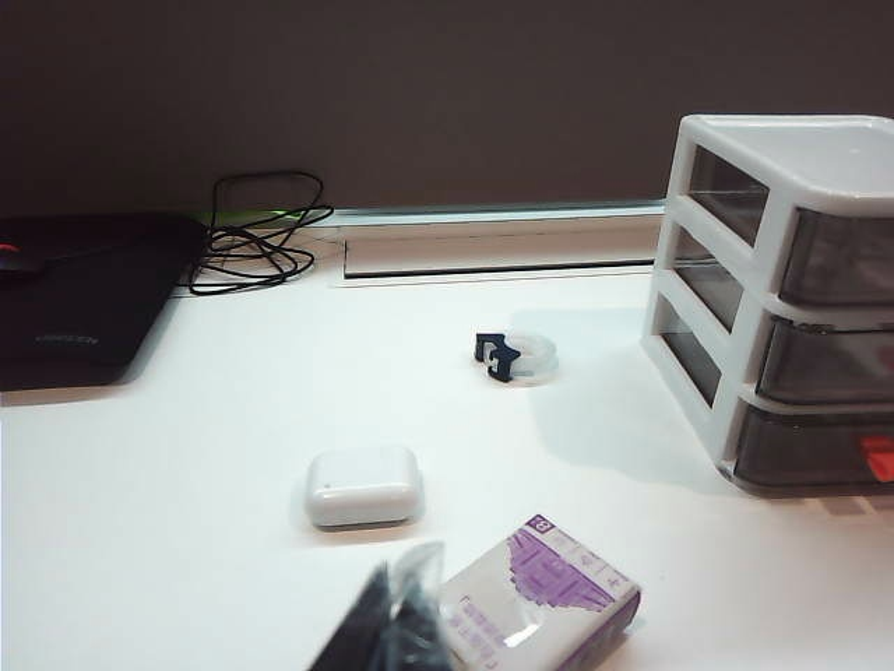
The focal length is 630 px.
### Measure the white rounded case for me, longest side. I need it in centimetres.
5.5 cm.

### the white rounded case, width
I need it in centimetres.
3.8 cm.

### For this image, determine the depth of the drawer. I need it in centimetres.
28.2 cm.

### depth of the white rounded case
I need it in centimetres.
30.0 cm.

